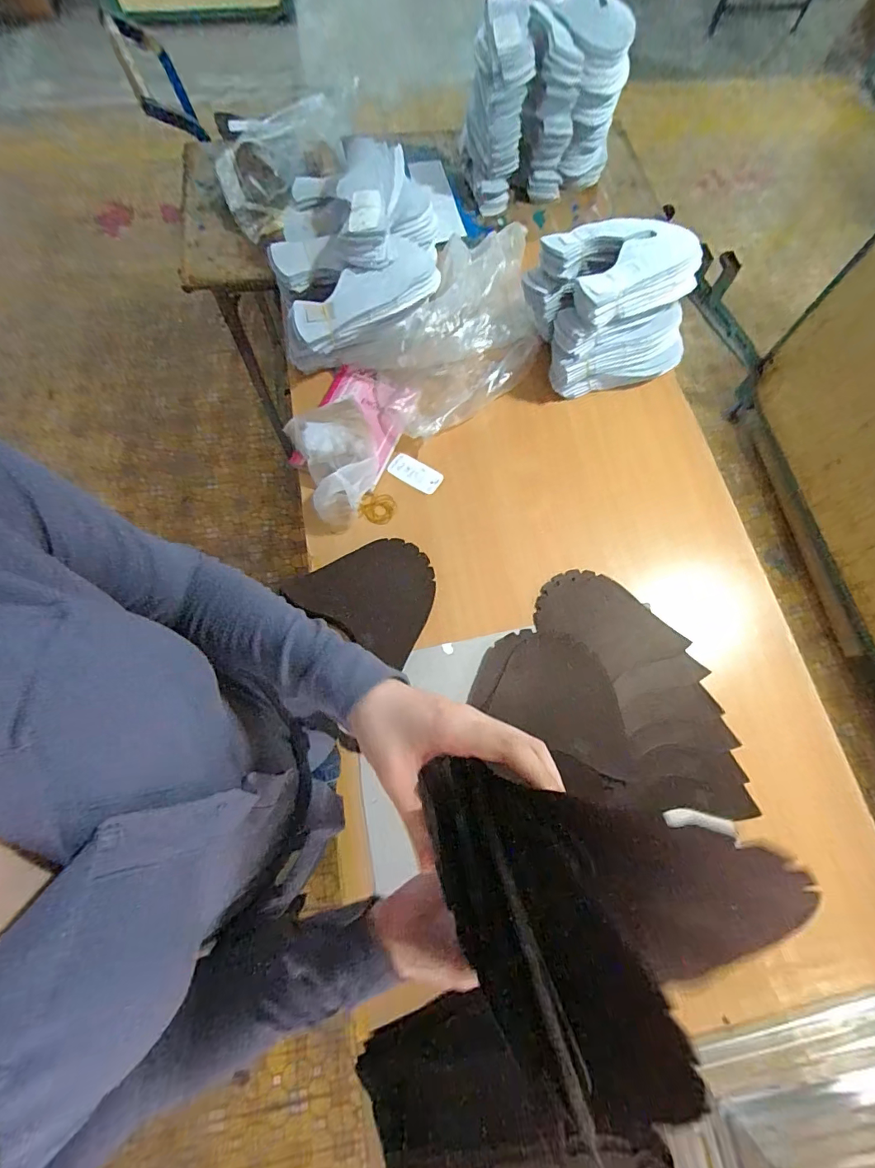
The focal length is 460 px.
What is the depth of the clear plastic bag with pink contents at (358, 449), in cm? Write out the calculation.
Opposite edges: (410, 390), (322, 523)
Physical size ≈ 30.0 cm
Size in pixels = √((410 - 322)² + (523 - 390)²) = 159 px
Distance = focal length × physical size / size in pixels = 460 × 30.0 / 159 = 86.8 cm
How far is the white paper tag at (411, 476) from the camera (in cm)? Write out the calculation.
Opposite edges: (391, 461), (439, 488)
Physical size ≈ 10.7 cm
Size in pixels = √((439 - 391)² + (488 - 461)²) = 55 px
Distance = focal length × physical size / size in pixels = 460 × 10.7 / 55 = 89.5 cm
